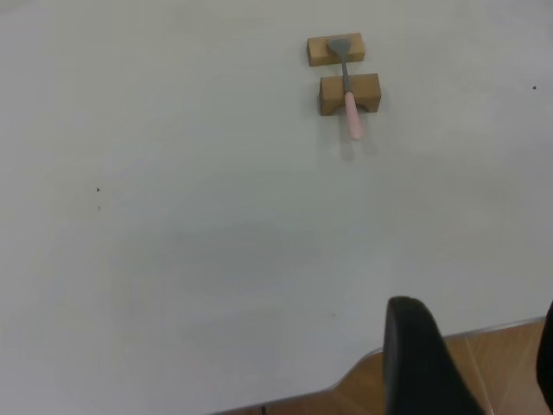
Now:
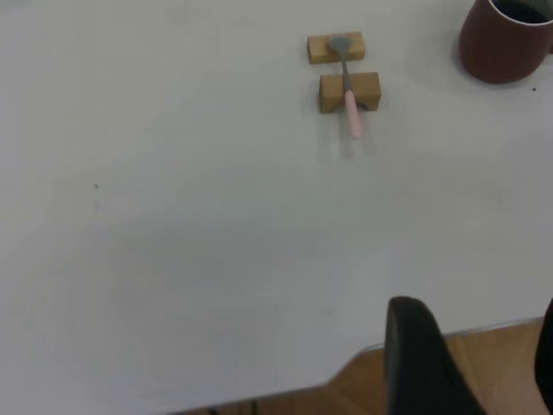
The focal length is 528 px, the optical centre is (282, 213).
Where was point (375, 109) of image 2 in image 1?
[375, 110]
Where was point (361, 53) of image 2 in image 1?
[361, 54]
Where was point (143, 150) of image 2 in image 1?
[144, 156]
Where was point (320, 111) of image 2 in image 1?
[321, 114]
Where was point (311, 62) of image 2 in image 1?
[311, 64]
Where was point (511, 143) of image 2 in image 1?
[513, 143]
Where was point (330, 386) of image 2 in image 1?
[336, 391]
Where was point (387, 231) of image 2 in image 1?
[390, 233]
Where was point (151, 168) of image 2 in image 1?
[152, 173]
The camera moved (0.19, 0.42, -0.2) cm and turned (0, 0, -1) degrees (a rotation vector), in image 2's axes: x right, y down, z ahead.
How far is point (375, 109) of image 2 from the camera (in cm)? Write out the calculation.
In image 1: (375, 110)
Lens distortion: small
Without the rotation = (375, 110) rotated by (0, 0, 1) degrees = (377, 112)
Parallax in y = 112 - 109 = 3 px, too small to triangulate
Estimated depth ≈ 58.4 cm
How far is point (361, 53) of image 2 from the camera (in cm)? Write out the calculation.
In image 1: (361, 54)
Lens distortion: small
Without the rotation = (361, 54) rotated by (0, 0, 1) degrees = (364, 55)
Parallax in x = 364 - 361 = 3 px, too small to triangulate
Estimated depth ≈ 61.2 cm
